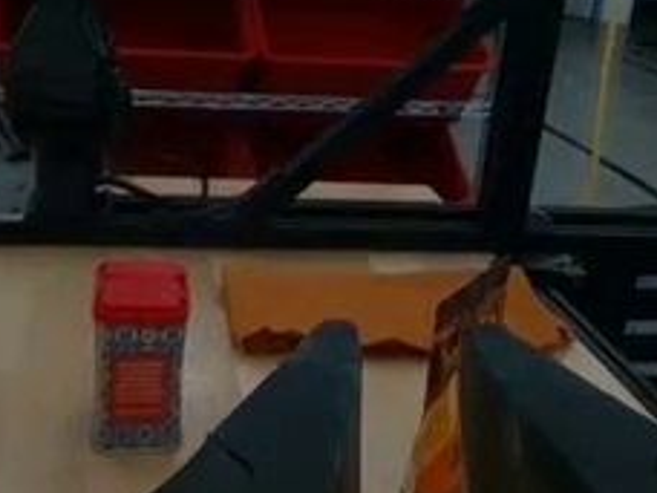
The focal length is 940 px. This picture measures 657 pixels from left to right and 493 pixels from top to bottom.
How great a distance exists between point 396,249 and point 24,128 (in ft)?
1.005

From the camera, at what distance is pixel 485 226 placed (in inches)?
30.75

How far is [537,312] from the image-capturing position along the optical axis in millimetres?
655

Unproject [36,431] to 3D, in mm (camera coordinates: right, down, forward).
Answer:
(-150, 94, 481)

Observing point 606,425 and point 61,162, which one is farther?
point 61,162

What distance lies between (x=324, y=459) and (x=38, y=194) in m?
0.688

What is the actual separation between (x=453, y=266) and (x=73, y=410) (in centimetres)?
34.4

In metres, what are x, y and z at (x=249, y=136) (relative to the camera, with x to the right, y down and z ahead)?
(-0.184, -0.254, 2.157)

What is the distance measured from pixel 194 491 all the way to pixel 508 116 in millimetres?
713

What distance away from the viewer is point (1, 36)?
1.904 meters

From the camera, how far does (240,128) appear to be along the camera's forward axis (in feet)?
7.033

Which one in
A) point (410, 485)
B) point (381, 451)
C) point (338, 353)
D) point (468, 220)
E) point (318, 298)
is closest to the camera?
point (338, 353)

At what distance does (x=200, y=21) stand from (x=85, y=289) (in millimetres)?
1636

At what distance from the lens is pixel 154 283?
1.543 feet

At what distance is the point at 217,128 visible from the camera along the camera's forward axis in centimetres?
213.3

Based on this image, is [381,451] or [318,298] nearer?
[381,451]

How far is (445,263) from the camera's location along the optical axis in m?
0.747

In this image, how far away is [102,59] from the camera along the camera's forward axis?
685 mm

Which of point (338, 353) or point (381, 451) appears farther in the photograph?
point (381, 451)

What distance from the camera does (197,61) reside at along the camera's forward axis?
2.028 metres

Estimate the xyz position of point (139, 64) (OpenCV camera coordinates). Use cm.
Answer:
(-41.0, -39.4, 200.8)

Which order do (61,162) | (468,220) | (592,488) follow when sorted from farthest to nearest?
(468,220) > (61,162) > (592,488)

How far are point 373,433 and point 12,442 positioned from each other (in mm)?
186
